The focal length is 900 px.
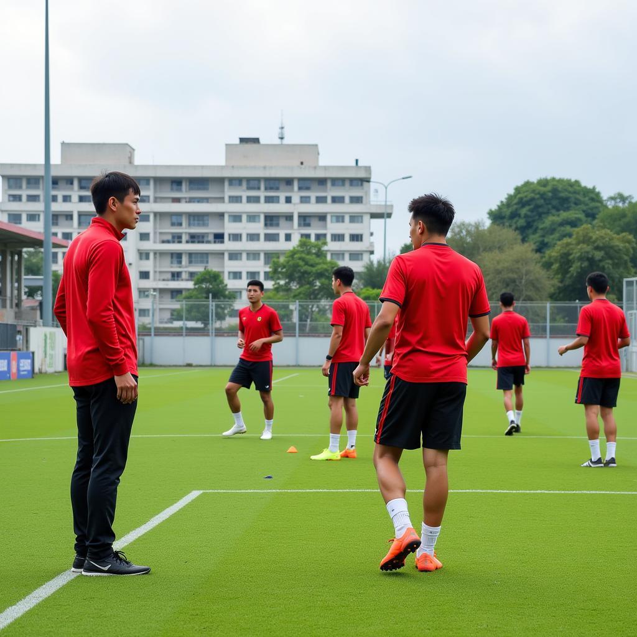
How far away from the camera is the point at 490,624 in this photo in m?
4.13

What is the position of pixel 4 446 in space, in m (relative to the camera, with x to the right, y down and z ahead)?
(-4.09, 1.66, 11.66)

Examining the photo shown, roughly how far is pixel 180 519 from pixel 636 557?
10.5 ft

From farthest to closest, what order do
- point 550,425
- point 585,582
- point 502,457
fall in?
point 550,425 → point 502,457 → point 585,582

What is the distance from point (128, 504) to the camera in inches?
287

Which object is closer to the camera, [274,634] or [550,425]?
[274,634]

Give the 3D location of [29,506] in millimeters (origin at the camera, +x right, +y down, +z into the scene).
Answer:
(-2329, 1517, 7238)

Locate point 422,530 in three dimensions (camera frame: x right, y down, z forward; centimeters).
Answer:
(61, 125, 527)

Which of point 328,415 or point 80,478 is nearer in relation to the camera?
point 80,478

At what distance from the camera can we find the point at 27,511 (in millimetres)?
7016

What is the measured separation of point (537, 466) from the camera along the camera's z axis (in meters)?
9.81

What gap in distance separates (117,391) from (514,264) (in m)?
63.8

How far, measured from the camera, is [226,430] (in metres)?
13.8

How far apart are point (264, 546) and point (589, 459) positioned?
19.3ft

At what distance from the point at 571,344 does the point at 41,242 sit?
3849 cm

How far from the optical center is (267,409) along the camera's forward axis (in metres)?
12.3

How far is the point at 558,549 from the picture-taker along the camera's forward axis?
5.73 meters

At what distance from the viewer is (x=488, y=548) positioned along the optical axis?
5.74m

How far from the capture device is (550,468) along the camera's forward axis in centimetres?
971

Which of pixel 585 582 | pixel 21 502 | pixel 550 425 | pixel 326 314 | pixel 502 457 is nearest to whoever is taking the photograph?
pixel 585 582

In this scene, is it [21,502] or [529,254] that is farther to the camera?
[529,254]

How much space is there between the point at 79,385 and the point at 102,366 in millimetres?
188

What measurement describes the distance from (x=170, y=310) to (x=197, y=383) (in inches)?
760
